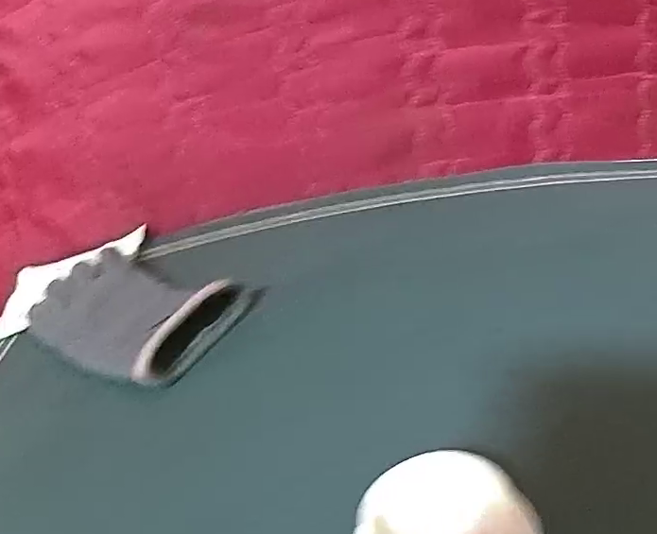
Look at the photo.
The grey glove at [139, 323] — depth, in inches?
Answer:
13.8 in
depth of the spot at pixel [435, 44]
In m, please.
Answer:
0.443 m
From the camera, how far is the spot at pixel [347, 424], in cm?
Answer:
24.8 cm
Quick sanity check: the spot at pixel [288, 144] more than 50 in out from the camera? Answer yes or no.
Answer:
No
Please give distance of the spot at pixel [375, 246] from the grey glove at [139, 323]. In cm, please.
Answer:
16.1 cm
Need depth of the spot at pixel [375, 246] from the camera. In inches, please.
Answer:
15.4 in
